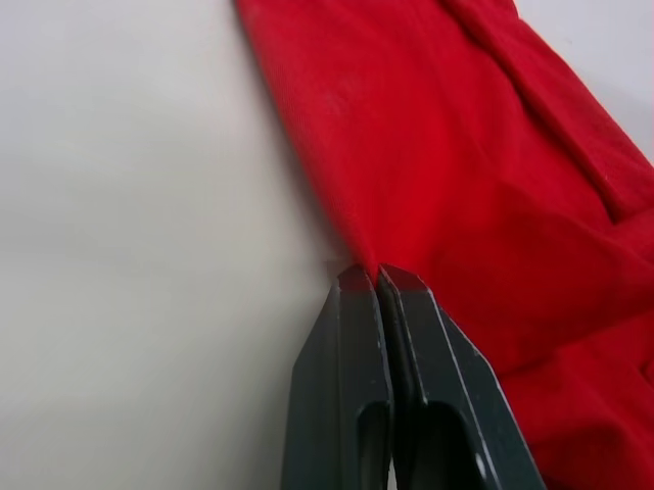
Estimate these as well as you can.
Prompt: For point (313, 35) and point (344, 193), whose distance to the camera is larger? Answer in JSON.
Response: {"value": "point (313, 35)"}

Prompt: Need depth of point (243, 142) from the camera. (Unit: cm) Answer in JSON.
Response: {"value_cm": 11}

Prompt: how far point (313, 35) from point (498, 182)
(Unit: cm) Answer in JSON.
Response: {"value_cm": 8}

Prompt: Depth of point (294, 389) from the viewer? (Unit: cm) Answer in JSON.
Response: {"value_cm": 6}

